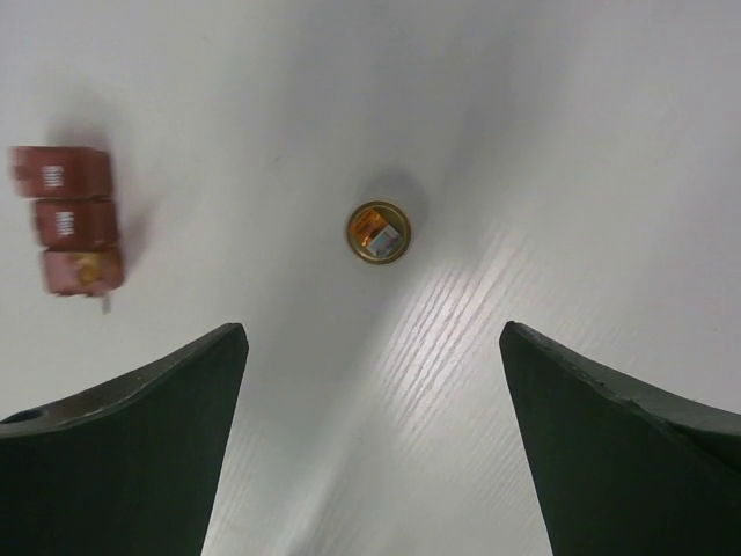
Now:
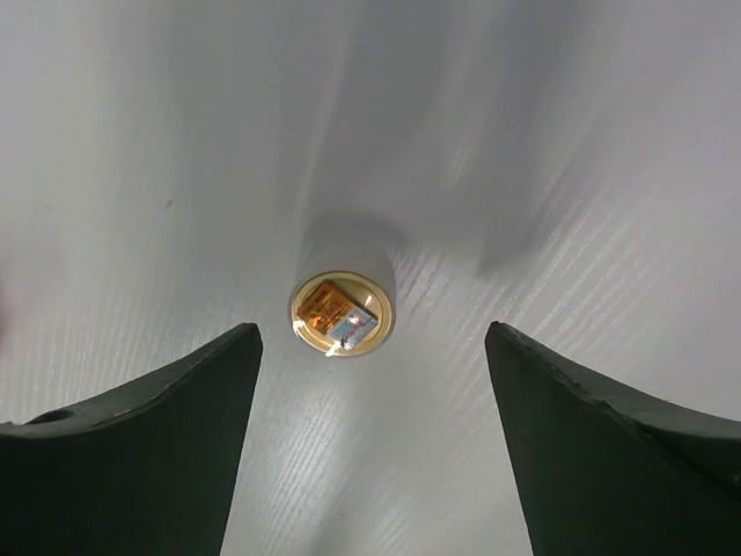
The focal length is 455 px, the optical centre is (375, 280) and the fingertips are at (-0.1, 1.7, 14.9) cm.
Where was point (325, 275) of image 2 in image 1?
[370, 204]
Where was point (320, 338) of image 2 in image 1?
[362, 250]
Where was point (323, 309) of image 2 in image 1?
[366, 229]
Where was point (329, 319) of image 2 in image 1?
[369, 236]
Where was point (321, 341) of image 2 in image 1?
[363, 251]
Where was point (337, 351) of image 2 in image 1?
[374, 258]
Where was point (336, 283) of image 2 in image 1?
[376, 209]
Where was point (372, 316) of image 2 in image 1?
[399, 233]
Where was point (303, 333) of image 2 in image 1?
[352, 245]
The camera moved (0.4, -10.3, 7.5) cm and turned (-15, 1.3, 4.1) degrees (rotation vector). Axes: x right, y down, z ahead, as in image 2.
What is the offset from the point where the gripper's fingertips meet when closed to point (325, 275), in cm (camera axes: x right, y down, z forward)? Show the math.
In image 1: (370, 204)
Lens distortion: small
Without the rotation = (370, 204) rotated by (15, -1.3, -4.1) degrees = (348, 74)
Parallax in y = 74 − 275 = -201 px
Pixels from centre = 74 − 280 = -206 px
Depth = (focal length × move down − pixels from centre × move ahead) / parallax = (455 × (-10.3) − (-206) × 7.5) / (-201) = (-4686.5 − (-1545)) / (-201) = -3141.5 / (-201) = 15.6 cm
Right of the camera = (x − centre x) × depth / focal length = (325 − 375) × 15.6 / 455 = -1.7 cm
Down from the camera = (y − centre y) × depth / focal length = (275 − 280) × 15.6 / 455 = -0.2 cm
Offset = (right, down, depth) − fingertips = (-1.7, -0.2, 15.6) − (-0.1, 1.7, 14.9) = (-1.6, -1.9, 0.7) cm
Would closing now pinch that exact spot? no
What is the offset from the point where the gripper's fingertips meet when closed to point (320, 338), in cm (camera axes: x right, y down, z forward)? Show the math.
In image 1: (362, 250)
Lens distortion: small
Without the rotation = (362, 250) rotated by (15, -1.3, -4.1) degrees = (344, 127)
Parallax in y = 127 − 338 = -211 px
Pixels from centre = 127 − 280 = -153 px
Depth = (focal length × move down − pixels from centre × move ahead) / parallax = (455 × (-10.3) − (-153) × 7.5) / (-211) = (-4686.5 − (-1147.5)) / (-211) = -3539 / (-211) = 16.8 cm
Right of the camera = (x − centre x) × depth / focal length = (320 − 375) × 16.8 / 455 = -2.0 cm
Down from the camera = (y − centre y) × depth / focal length = (338 − 280) × 16.8 / 455 = 2.1 cm
Offset = (right, down, depth) − fingertips = (-2.0, 2.1, 16.8) − (-0.1, 1.7, 14.9) = (-1.9, 0.4, 1.9) cm
Would closing now pinch that exact spot? maybe
